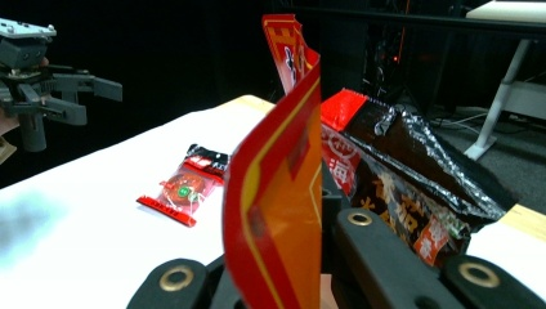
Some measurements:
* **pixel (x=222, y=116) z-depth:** 0.7m
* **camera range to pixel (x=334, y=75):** 1.7m
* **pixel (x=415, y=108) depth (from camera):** 1.9m
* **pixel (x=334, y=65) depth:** 1.6m
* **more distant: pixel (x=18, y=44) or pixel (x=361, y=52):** Pixel (x=361, y=52)
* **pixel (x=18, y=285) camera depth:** 0.3m
